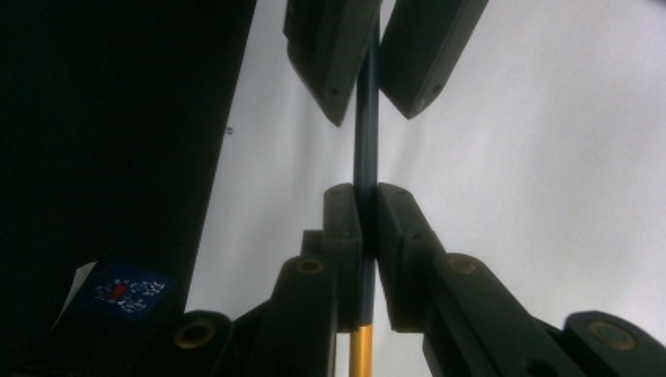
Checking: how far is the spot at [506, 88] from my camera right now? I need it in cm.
Around 14.8 cm
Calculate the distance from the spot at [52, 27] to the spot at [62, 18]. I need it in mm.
Around 5 mm
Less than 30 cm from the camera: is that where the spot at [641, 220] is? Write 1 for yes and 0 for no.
1
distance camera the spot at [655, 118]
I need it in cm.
Around 15.4 cm
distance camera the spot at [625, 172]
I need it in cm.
Around 15.7 cm
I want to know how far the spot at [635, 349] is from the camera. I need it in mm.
Around 48 mm
